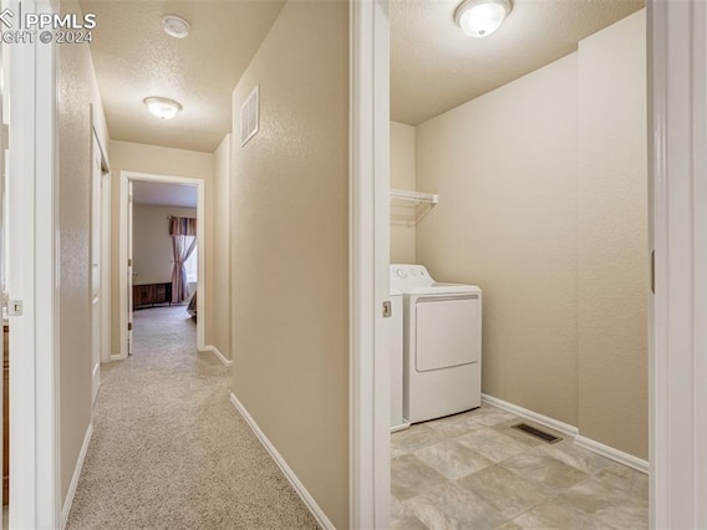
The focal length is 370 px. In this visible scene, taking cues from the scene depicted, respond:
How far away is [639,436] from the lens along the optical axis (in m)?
2.11

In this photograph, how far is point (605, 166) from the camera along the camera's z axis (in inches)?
88.9

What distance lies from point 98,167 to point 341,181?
281 centimetres

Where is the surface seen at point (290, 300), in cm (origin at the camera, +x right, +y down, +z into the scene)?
(-34, 19, 194)

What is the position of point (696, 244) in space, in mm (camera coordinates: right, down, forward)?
(469, -28, 523)

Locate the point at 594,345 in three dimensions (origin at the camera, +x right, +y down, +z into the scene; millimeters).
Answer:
(1470, 492, 2312)

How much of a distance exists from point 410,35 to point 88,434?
3.17m

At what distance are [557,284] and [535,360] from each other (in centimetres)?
58

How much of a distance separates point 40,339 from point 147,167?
350cm

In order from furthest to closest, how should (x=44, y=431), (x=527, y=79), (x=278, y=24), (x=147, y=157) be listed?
(x=147, y=157)
(x=527, y=79)
(x=278, y=24)
(x=44, y=431)

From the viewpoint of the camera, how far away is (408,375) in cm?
260

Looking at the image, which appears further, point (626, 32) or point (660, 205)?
point (626, 32)

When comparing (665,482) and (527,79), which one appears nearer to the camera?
(665,482)

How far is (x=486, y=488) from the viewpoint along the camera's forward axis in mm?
1882

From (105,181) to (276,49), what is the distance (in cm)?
280

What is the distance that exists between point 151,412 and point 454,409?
7.55 ft

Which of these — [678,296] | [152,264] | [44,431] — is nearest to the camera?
[678,296]

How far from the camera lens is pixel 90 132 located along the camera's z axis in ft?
7.86

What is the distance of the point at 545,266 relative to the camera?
269 centimetres

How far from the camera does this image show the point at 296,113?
188 cm

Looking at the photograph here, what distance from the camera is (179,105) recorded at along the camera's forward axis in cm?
318

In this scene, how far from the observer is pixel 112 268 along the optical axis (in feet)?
13.6

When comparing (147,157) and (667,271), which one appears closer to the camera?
(667,271)
